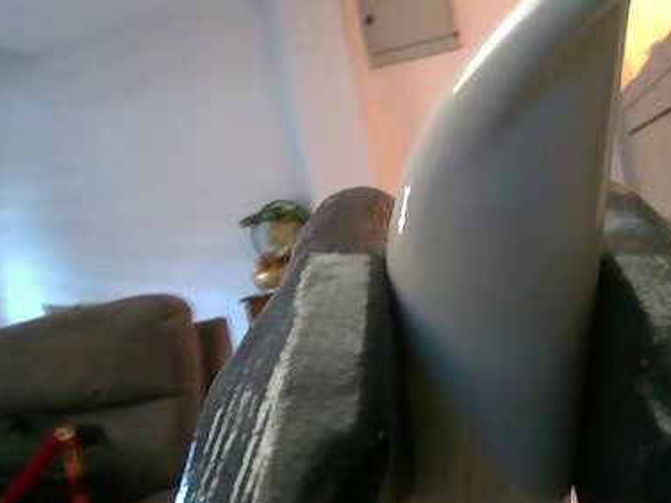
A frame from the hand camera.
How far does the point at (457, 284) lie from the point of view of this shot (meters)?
0.065 m
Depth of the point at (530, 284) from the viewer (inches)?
2.5 in
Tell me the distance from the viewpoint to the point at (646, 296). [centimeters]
6.3 cm
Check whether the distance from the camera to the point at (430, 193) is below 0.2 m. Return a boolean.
True
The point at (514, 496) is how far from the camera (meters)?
0.075 m
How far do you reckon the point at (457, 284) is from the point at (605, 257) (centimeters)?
1.5 cm
